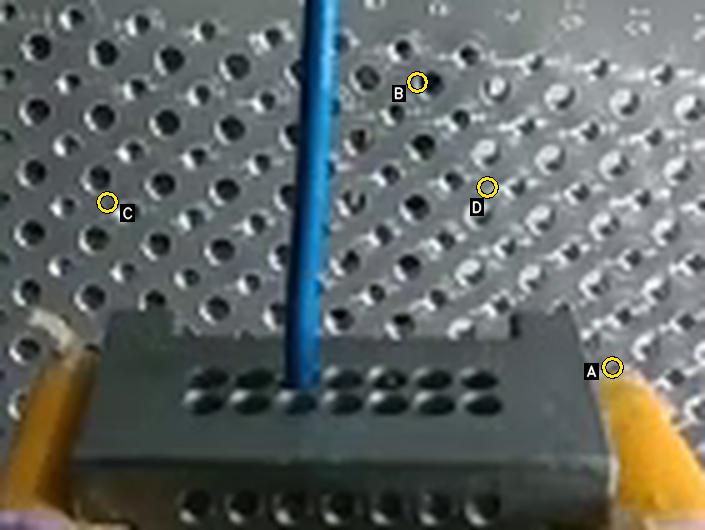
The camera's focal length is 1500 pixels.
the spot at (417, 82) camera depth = 45.7 cm
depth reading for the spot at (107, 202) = 46.7 cm
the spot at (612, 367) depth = 49.3 cm
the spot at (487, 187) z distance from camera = 46.8 cm
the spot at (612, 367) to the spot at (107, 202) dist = 17.1 cm
